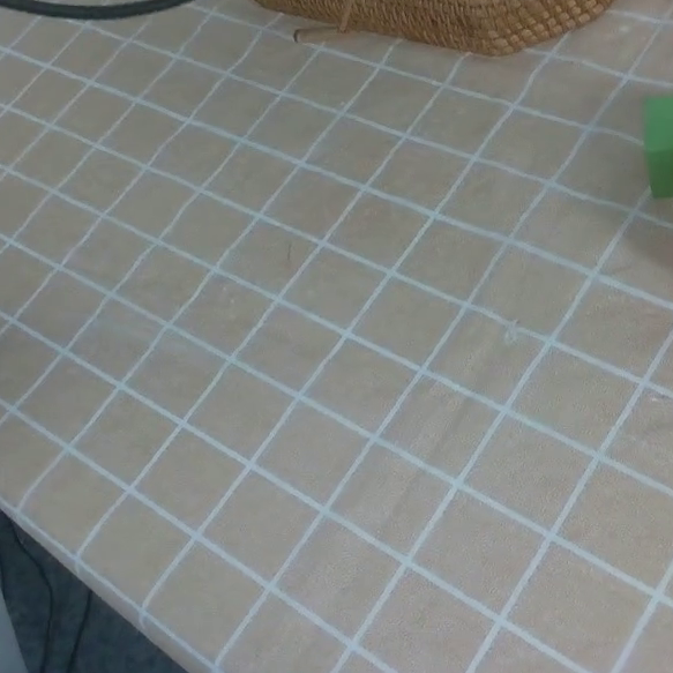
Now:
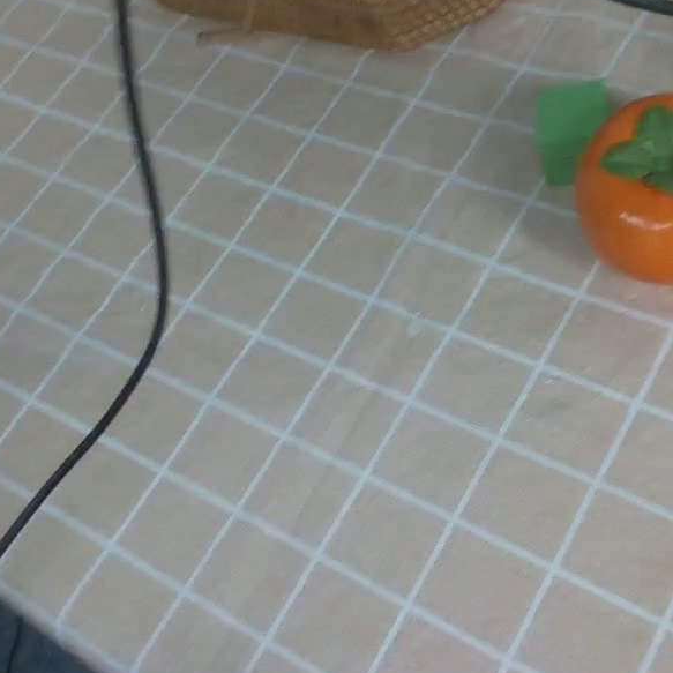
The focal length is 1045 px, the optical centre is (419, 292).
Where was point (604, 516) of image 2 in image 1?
out of view
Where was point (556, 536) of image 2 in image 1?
[661, 561]
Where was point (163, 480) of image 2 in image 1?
[250, 474]
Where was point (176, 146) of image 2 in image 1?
[268, 141]
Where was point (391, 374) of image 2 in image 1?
[486, 382]
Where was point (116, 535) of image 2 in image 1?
[202, 525]
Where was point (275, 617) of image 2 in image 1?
[362, 621]
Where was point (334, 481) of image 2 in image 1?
[425, 488]
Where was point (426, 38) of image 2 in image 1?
[531, 42]
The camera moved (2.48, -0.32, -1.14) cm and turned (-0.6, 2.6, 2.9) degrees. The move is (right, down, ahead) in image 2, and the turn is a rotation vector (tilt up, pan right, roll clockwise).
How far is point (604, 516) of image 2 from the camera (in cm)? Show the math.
In image 1: out of view, so can't triangulate
Depth ≈ 43.9 cm
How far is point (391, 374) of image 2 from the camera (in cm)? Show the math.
In image 1: (486, 382)
Lens distortion: small
Without the rotation = (486, 382) rotated by (0.6, -2.6, -2.9) degrees = (443, 369)
Disparity in x = 443 − 391 = 52 px
Pixels from centre = 443 − 419 = 24 px
Depth = (focal length × move right − pixels from centre × move ahead) / disparity = (1045 × 2.48 − 24 × (-1.14)) / 52 = (2591.6 − (-27.36)) / 52 = 2618.96 / 52 = 50.4 cm
